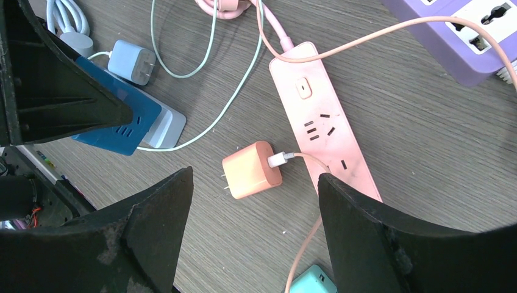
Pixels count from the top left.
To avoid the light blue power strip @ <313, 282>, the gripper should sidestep left.
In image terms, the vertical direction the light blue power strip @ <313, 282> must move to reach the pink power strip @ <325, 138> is up.
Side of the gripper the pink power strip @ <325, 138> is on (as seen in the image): right
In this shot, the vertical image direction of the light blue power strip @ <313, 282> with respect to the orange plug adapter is down.
